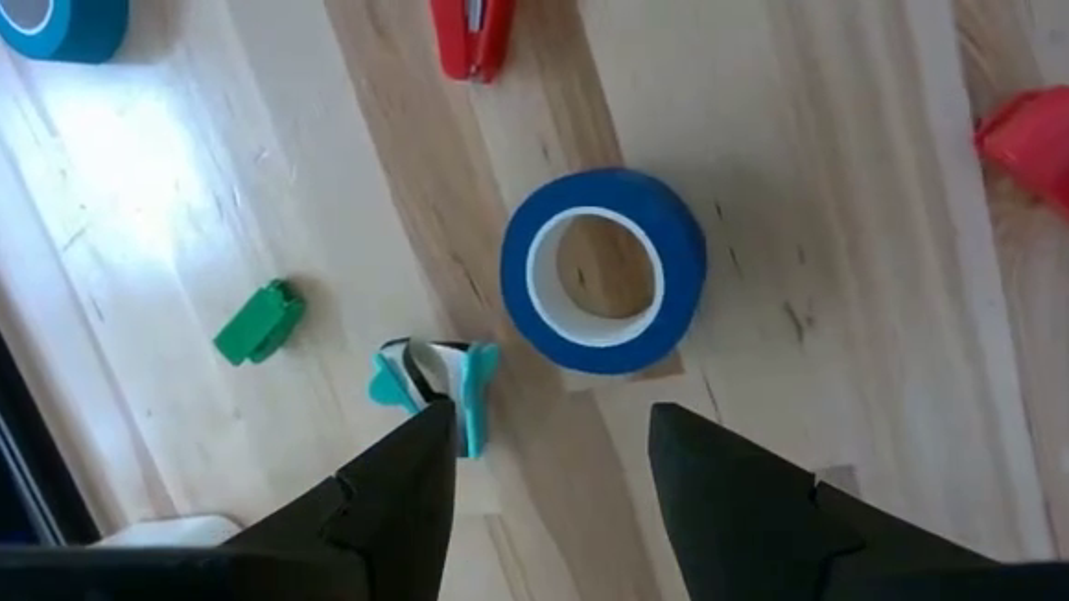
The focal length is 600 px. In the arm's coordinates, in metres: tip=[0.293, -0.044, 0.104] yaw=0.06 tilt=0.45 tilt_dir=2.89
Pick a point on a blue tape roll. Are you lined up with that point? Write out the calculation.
Blue tape roll: at (610, 347)
Going straight down, the gripper lands at: (647, 349)
Offset right in the picture ≈ -0.011 m
Offset up in the picture ≈ 0.000 m
Picture right, in the arm's axes = (cos(yaw), sin(yaw)) = (cos(0.06), sin(0.06)) = (0.998, 0.060)
Picture up, in the arm's axes = (-sin(yaw), cos(yaw)) = (-0.060, 0.998)
Move = offset right × picture right + offset up × picture up = -0.011 × (0.998, 0.060) + 0.000 × (-0.060, 0.998) = (-0.011, -0.001) m
Goal = tip + move = (0.293, -0.044) + (-0.011, -0.001) = (0.282, -0.045) m
Distance to move = √((-0.011)² + (-0.001)²) = 0.011 m
Lined up (within 0.02 m)? 0.011 < 0.02, so yes
